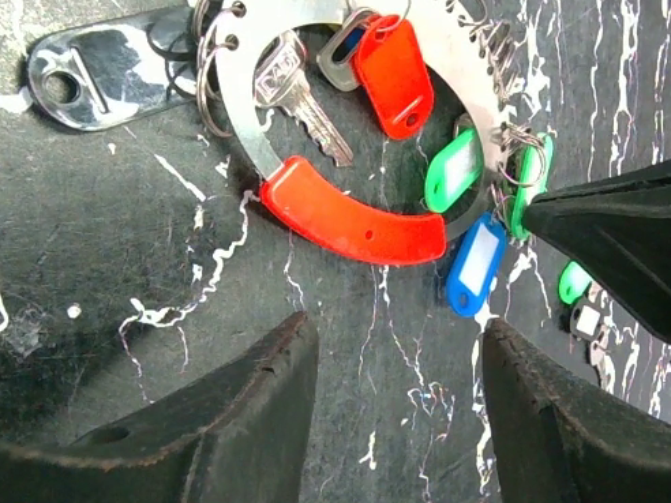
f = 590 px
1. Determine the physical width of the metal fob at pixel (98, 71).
1 in
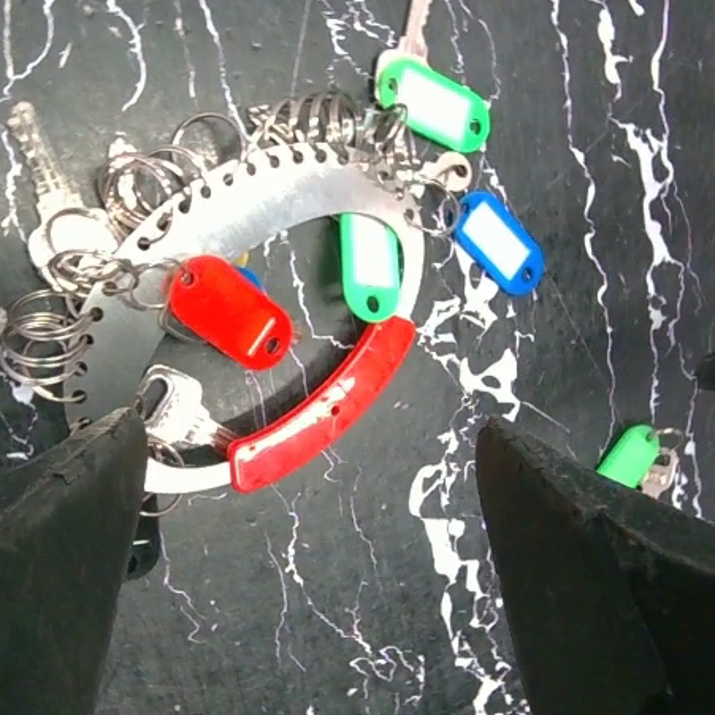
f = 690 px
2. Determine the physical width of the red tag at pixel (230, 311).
1 in
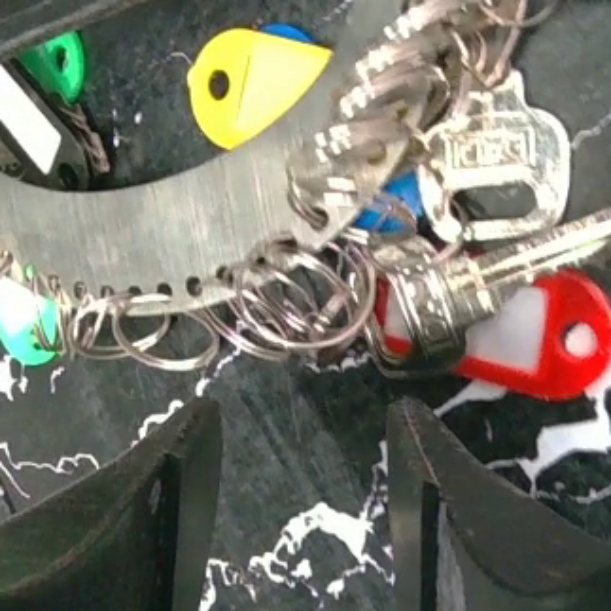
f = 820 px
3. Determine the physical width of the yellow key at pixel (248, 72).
1 in
